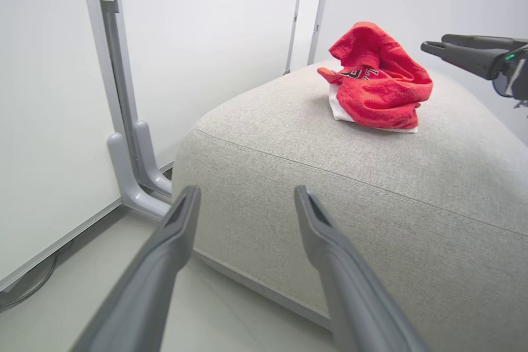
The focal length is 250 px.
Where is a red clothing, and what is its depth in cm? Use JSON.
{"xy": [385, 81], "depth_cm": 30.4}
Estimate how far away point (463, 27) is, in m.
1.011
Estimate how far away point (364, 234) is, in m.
0.273
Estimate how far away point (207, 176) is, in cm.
35.6
